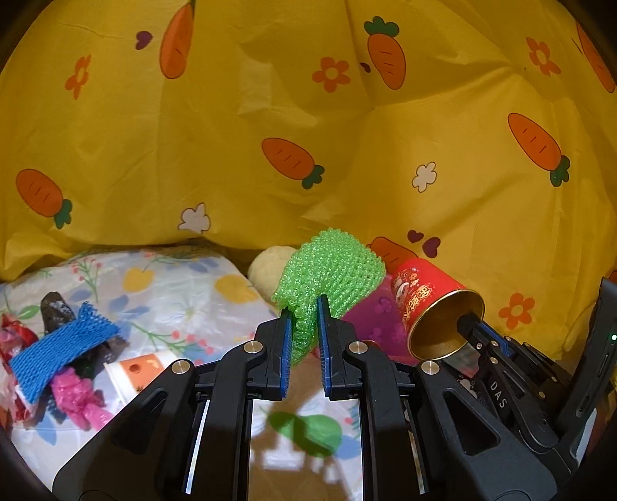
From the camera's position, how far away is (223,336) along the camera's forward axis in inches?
11.88

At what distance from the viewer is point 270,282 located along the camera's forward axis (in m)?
0.45

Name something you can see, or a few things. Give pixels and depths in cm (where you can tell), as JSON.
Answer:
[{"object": "crumpled pink wrapper", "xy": [77, 397]}, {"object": "blue foam net", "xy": [58, 350]}, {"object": "flower-print counter", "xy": [173, 293], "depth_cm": 33.5}, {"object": "green foam fruit net", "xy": [327, 269]}]

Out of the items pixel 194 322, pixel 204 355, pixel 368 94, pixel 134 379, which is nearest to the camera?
pixel 134 379

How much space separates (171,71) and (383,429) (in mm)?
396

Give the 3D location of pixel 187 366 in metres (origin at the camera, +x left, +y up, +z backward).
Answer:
(0.038, -0.039, -0.062)

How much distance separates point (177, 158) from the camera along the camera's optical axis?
307 mm

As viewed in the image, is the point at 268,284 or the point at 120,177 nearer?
the point at 120,177

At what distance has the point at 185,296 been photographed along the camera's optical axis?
33.8cm

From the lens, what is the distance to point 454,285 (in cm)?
14.8

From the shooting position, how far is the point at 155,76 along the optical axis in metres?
0.21

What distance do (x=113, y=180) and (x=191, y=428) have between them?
15.29 inches

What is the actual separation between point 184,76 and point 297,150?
0.30 metres

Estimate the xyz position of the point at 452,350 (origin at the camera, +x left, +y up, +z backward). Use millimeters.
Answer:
(-133, -95, -167)

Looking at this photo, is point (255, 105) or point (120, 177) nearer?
point (120, 177)

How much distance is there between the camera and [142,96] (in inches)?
8.61

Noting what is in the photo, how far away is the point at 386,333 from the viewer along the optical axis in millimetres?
443

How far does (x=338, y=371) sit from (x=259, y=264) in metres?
0.42
